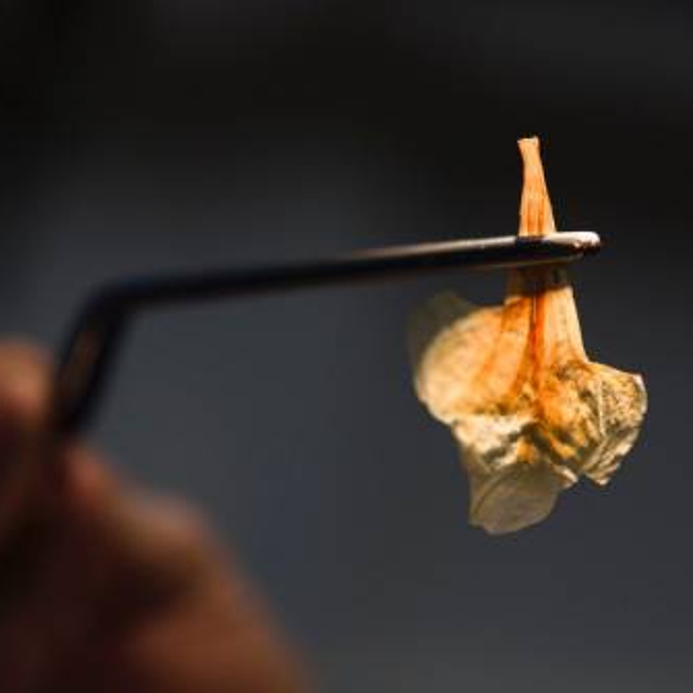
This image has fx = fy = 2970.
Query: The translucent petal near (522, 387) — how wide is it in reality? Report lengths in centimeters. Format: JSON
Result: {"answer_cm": 2.5}
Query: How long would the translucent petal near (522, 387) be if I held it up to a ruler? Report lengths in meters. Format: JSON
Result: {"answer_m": 0.043}
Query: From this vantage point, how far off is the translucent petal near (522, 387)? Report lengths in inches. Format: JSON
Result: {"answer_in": 13.4}
